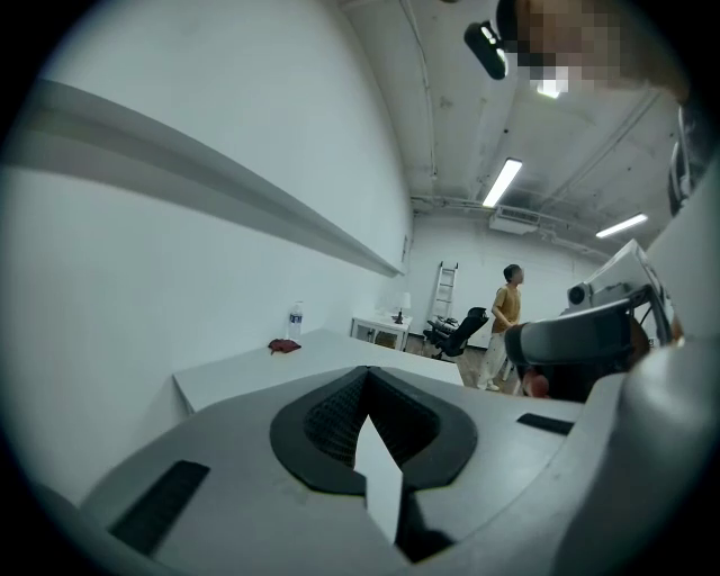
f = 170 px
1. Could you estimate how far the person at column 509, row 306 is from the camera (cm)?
Roughly 156.3 cm from the viewpoint.
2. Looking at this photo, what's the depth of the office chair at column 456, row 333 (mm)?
1859 mm or so.
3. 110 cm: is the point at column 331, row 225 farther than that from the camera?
no
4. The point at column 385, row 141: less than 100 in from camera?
yes
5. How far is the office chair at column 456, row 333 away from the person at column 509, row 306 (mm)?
Estimated: 696 mm.
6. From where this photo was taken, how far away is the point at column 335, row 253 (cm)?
I'd say 118.5 cm.
